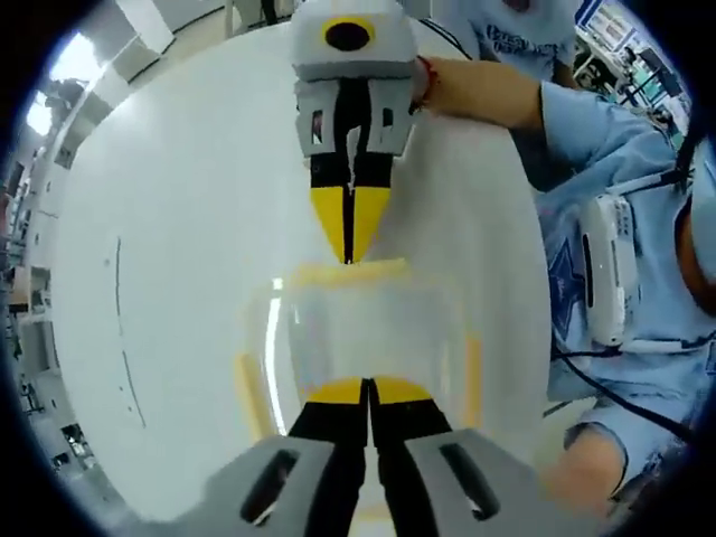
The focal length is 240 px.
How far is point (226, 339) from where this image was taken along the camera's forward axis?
19.2 cm

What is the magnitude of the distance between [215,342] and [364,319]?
0.494 ft

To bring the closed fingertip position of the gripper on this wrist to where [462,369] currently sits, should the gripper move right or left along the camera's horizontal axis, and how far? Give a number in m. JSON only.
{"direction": "right", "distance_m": 0.095}

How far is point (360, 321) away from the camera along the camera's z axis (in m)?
0.197

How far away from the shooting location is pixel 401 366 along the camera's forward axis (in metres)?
0.193

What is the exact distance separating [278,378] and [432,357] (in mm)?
142

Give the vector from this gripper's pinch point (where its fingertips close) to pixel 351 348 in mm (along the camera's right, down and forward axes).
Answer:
(-8, 19, 70)

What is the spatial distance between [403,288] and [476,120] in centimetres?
22.8

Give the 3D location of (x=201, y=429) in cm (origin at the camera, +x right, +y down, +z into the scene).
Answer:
(-19.1, 19.0, 17.7)

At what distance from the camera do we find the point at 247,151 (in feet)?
0.705

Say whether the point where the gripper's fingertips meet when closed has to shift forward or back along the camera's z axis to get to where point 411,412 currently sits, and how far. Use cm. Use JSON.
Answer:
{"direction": "back", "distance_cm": 5.1}

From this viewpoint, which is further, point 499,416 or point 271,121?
point 271,121

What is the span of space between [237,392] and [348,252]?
18.2cm

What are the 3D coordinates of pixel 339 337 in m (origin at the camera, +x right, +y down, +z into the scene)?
(-0.021, 0.059, 0.195)

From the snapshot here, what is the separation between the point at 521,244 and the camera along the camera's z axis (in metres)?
0.209

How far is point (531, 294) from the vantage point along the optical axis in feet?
0.667

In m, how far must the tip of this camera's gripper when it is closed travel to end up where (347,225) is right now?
0.078

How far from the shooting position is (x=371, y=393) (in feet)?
0.330

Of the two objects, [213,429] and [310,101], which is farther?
[213,429]

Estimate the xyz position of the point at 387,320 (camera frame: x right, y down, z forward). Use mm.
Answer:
(20, 45, 197)

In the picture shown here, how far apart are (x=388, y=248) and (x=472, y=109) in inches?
7.85

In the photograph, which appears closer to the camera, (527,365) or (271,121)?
(527,365)

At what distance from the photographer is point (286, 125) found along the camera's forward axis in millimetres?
219

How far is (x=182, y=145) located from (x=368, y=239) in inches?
11.91

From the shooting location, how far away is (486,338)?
0.197m
